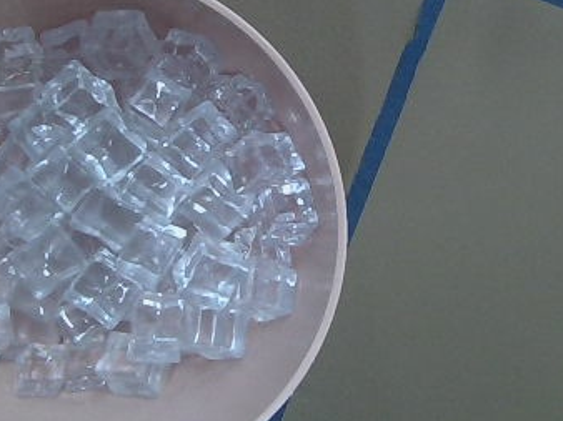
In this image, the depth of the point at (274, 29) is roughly 0.37 meters.
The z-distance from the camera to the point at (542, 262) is 0.39 meters.
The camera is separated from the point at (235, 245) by 0.33 meters.
